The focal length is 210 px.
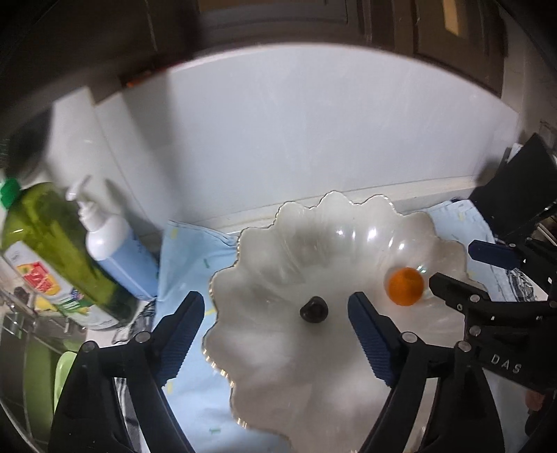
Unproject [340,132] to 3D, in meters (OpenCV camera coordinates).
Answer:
(0.072, -0.115, 0.211)

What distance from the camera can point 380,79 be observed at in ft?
0.536

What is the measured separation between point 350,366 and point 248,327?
0.111 m

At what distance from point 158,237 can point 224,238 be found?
98mm

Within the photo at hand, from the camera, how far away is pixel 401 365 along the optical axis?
2.37 inches

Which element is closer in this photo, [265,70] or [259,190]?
[265,70]

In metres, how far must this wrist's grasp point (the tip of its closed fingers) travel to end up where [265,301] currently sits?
0.101

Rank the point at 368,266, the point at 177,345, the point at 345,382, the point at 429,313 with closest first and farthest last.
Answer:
the point at 177,345 < the point at 345,382 < the point at 429,313 < the point at 368,266

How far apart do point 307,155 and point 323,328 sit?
0.621ft

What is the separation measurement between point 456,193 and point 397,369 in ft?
1.318

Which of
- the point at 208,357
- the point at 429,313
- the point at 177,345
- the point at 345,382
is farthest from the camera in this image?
the point at 429,313

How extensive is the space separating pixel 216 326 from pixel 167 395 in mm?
119

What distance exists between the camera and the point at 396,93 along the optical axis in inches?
6.93

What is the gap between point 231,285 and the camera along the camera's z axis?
0.663 feet

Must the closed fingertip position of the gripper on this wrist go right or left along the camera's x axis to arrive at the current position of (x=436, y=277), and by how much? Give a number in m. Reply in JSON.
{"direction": "right", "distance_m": 0.117}

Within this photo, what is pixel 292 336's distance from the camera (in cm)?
20.5

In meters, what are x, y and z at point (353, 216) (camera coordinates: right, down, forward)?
(0.097, -0.025, 0.257)

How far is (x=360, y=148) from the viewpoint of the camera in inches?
9.02

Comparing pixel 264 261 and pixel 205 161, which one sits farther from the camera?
pixel 264 261

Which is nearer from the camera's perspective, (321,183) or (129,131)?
(129,131)

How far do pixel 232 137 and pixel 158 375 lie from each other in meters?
0.203

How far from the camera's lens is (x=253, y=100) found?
17.1 centimetres

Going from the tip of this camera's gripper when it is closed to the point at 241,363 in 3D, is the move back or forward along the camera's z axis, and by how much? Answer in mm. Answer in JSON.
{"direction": "forward", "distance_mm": 31}

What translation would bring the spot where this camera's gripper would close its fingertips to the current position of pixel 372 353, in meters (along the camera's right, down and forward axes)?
(0.042, 0.016, -0.054)

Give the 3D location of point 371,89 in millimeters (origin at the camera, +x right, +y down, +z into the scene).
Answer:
(102, -158, 172)

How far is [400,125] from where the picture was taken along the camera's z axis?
0.685 feet

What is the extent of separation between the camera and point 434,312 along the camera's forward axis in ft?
0.607
